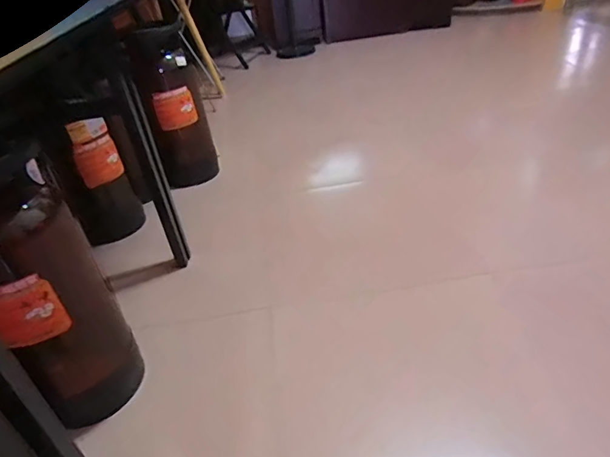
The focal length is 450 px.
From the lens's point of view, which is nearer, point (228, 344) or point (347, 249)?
point (228, 344)

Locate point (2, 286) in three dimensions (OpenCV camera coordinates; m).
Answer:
(-0.491, 0.095, 0.725)

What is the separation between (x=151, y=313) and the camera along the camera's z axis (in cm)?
127.6

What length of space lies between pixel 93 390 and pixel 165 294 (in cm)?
43.2

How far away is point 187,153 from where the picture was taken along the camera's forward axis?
1685 mm

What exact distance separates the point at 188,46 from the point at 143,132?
62.89 inches

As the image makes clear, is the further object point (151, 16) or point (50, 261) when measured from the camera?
point (151, 16)

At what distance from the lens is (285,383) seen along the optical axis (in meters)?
1.22

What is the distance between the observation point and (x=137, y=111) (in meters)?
1.09

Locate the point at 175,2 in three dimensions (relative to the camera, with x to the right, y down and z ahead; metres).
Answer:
(-0.658, -1.148, 2.273)

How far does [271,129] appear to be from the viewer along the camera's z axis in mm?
2803

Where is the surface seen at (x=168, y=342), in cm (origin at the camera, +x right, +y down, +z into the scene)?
(-33.9, 28.4, 111.0)

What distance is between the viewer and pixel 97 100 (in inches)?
42.77

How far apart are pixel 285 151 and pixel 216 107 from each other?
1.682ft

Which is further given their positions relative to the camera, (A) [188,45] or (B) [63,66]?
(A) [188,45]

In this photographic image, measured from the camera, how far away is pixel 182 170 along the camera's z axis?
1705mm

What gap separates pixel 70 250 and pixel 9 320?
16.2cm

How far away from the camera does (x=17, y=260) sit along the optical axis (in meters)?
0.76

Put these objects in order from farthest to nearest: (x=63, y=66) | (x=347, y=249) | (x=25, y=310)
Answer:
1. (x=347, y=249)
2. (x=63, y=66)
3. (x=25, y=310)

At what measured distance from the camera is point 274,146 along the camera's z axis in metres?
2.79

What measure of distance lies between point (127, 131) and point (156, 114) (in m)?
0.50

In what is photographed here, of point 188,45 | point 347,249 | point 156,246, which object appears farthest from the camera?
point 188,45

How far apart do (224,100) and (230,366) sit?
1874 millimetres
